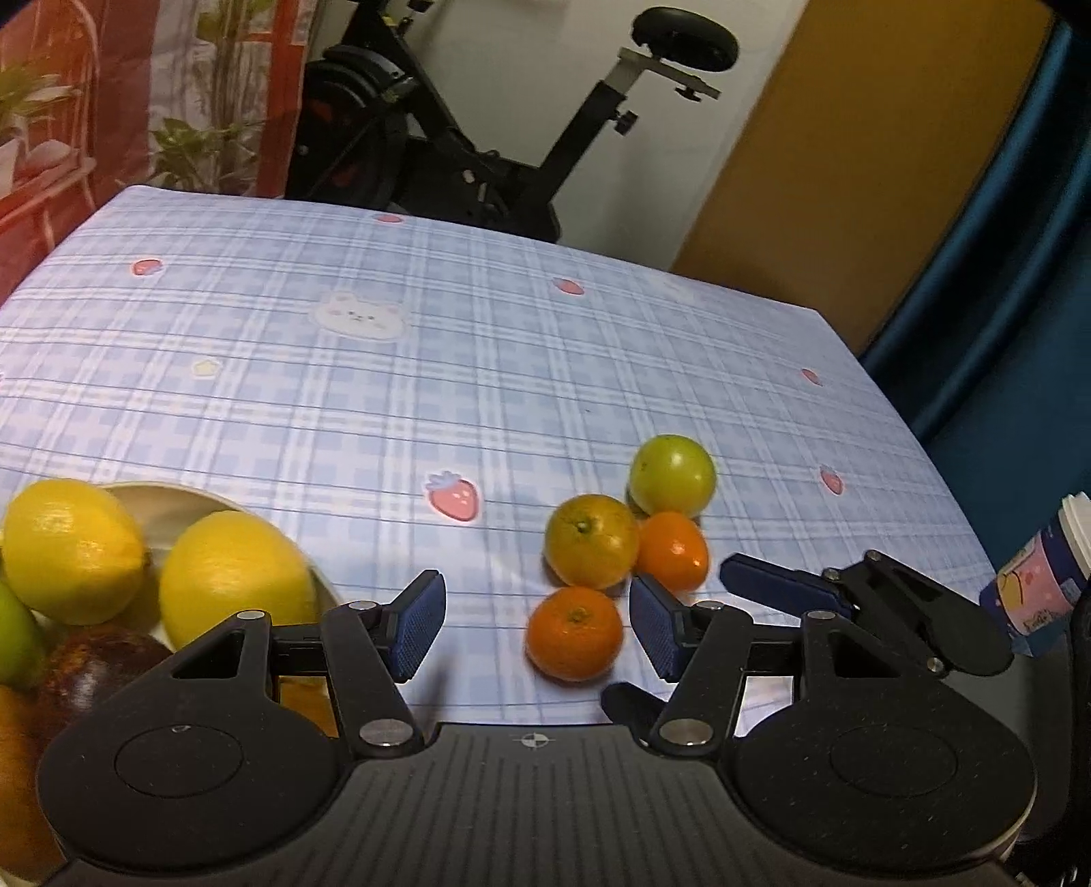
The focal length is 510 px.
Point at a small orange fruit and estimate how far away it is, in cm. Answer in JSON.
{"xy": [573, 632], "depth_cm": 18.1}
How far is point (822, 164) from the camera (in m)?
0.489
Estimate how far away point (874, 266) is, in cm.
54.5
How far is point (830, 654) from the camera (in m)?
0.073
